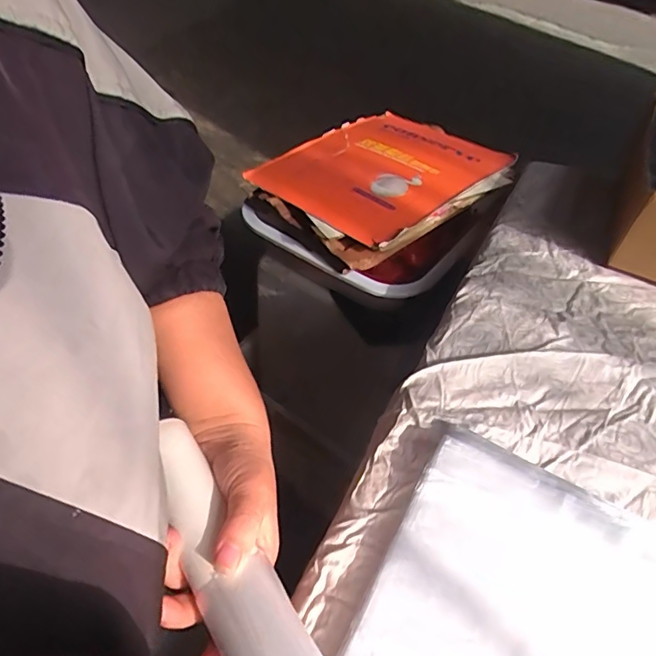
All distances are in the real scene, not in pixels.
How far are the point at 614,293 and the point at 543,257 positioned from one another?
0.255 ft

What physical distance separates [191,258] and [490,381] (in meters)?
0.26

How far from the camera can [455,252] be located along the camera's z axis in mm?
652

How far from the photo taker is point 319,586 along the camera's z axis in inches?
12.02

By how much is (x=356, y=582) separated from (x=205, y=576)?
96 mm

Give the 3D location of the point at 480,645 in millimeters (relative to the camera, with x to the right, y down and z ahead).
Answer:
(85, 178, 280)

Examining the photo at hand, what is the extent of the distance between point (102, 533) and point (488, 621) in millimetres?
220

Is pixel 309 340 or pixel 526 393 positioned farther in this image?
pixel 309 340

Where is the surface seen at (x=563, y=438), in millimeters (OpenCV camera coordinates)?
(176, 82, 373)

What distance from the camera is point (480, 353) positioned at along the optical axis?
1.420 feet

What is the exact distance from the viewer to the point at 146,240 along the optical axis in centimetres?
27.6

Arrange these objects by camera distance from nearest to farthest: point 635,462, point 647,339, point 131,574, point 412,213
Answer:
1. point 131,574
2. point 635,462
3. point 647,339
4. point 412,213

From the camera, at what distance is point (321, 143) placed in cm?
71.9

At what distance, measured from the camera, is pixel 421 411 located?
39.4 centimetres

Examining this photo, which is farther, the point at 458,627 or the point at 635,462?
the point at 635,462

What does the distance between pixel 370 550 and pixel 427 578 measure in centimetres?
3.8

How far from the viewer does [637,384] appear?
419 mm

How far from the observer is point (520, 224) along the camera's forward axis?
0.58 metres

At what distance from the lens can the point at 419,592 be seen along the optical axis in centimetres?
29.5

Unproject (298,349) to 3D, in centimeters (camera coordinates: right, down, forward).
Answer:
(-4.5, 3.3, 76.6)

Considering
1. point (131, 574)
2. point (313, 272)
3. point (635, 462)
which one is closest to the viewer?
point (131, 574)

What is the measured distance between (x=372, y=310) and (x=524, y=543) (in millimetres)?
373

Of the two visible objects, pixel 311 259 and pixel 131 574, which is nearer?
pixel 131 574
